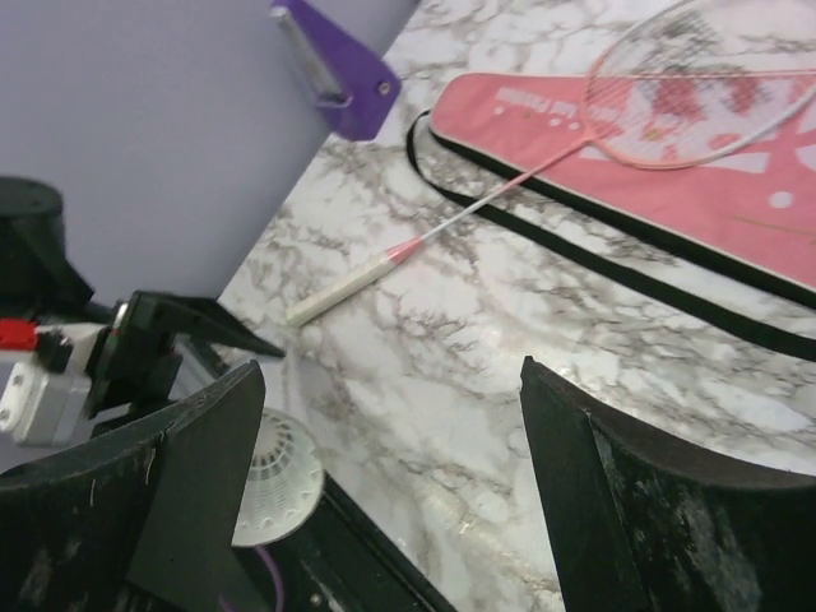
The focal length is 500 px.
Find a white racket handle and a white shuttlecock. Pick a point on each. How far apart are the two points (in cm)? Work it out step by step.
White racket handle: at (378, 267), depth ≈ 61.4 cm
White shuttlecock: at (284, 478), depth ≈ 23.0 cm
Difference across the image ≈ 13.0 cm
Depth difference = 61.4 - 23.0 = 38.4 cm
Distance = √(difference across the image² + depth difference²) = √(13.0² + 38.4²) = 40.5 cm
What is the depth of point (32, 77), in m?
0.551
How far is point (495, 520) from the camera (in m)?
0.463
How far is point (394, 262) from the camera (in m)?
0.612
